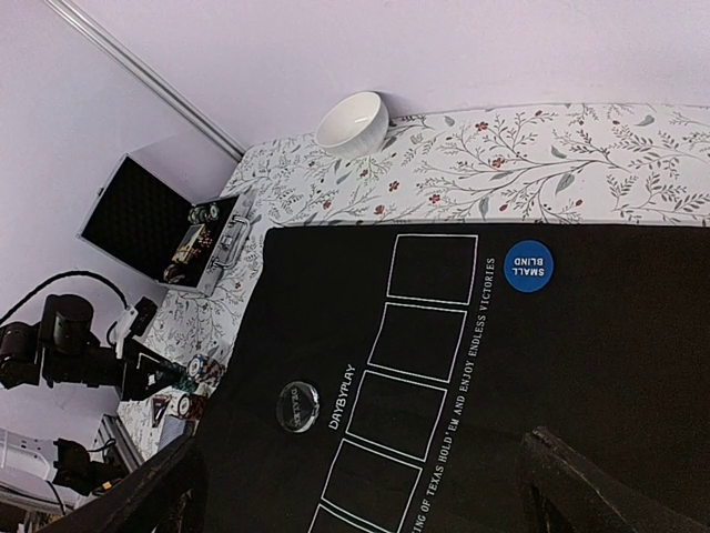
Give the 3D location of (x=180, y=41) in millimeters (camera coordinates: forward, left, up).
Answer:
(574, 332, 420)

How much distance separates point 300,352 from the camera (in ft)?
1.491

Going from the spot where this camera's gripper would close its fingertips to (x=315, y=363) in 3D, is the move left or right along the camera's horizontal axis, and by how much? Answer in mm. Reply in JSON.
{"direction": "left", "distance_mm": 49}

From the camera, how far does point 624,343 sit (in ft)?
0.819

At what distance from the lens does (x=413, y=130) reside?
54.0 centimetres

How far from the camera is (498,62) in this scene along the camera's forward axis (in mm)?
393

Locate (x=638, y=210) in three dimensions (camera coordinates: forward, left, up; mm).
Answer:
(290, -270, 52)

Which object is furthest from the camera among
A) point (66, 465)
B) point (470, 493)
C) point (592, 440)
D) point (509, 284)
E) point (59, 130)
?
point (59, 130)

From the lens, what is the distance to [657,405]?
21.2 cm

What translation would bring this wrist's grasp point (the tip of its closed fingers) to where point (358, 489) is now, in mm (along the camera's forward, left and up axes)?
(231, -1, -166)

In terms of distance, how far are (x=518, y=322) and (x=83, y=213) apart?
81.8 cm

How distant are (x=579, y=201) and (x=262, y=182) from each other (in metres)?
0.587

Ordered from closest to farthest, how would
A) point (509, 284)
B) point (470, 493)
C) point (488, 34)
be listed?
point (470, 493) → point (509, 284) → point (488, 34)

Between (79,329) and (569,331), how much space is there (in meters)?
0.536

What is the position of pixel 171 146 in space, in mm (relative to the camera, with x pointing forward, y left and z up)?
(785, 435, 278)

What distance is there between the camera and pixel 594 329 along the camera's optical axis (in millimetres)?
271

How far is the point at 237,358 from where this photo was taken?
20.28 inches

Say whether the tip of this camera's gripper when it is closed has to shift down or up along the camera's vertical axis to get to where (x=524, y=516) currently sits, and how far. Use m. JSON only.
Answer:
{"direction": "down", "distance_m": 0.147}

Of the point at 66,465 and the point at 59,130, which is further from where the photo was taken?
the point at 59,130

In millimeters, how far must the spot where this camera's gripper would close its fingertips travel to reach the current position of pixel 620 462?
250

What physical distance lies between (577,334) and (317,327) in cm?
29.3

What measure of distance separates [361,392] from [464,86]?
404mm

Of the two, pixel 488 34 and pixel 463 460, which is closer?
pixel 463 460

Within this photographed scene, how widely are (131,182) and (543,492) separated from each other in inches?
32.93

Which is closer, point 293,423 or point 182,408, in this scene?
point 293,423

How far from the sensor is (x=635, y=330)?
24.8 cm

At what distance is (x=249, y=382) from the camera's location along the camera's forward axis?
0.481 meters
